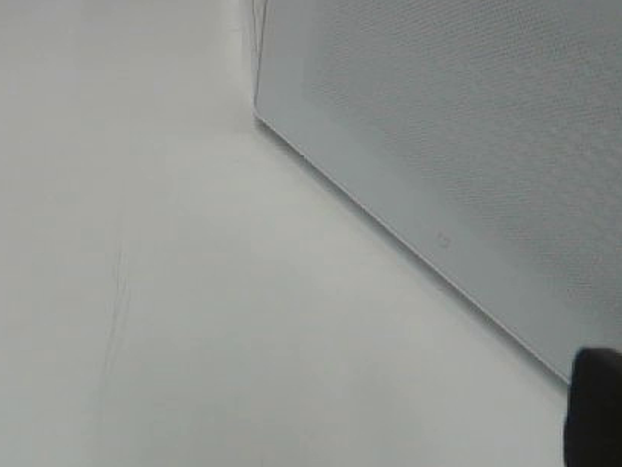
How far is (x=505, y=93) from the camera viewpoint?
0.367 m

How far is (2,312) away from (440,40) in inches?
10.86

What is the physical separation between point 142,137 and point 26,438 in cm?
22.6

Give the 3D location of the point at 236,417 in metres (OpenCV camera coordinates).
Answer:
(-0.038, 0.094, 0.384)

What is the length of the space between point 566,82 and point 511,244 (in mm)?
100

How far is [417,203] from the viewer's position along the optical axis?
45.3cm

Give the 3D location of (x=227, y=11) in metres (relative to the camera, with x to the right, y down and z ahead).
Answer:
(-0.070, -0.186, 0.626)

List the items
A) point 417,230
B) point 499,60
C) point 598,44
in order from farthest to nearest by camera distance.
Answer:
1. point 417,230
2. point 499,60
3. point 598,44

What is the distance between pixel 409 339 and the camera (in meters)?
0.428

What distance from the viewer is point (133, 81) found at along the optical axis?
55.2 centimetres

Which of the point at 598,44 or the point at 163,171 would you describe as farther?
the point at 163,171

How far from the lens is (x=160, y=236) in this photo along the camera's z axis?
0.458 meters

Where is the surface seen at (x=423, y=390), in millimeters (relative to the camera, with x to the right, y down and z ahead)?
(60, 84, 408)

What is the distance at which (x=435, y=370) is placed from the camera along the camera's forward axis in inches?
16.40

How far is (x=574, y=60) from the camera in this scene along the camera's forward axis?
33.2 cm

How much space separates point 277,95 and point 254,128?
34 mm

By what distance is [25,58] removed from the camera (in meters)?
0.556

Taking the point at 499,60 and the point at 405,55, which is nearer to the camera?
the point at 499,60

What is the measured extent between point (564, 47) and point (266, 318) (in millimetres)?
208

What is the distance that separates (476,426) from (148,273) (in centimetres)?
20.1

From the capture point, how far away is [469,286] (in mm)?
448

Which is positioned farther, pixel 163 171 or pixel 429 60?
pixel 163 171

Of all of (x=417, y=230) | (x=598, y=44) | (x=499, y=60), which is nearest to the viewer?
(x=598, y=44)
